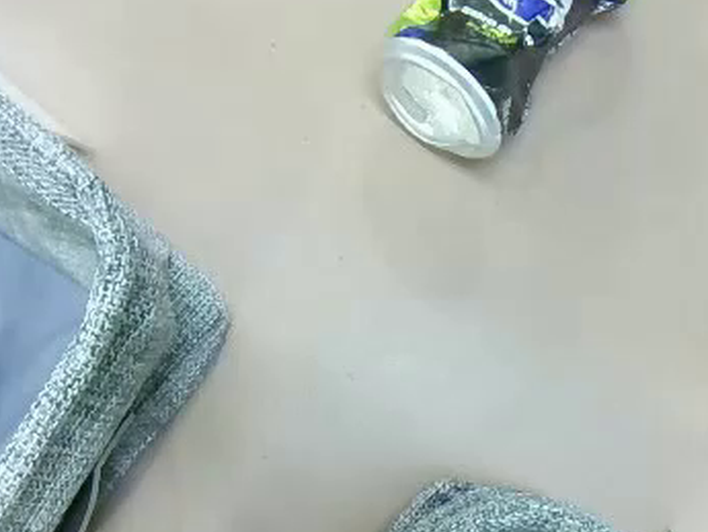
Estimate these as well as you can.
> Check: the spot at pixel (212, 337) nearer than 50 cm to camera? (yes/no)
yes
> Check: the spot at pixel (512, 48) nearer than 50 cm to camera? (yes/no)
yes
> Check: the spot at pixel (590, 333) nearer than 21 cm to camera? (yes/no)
no
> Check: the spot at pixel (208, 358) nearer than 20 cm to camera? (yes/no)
no
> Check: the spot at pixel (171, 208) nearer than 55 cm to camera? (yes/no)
yes
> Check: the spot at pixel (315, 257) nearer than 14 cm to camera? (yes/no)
no
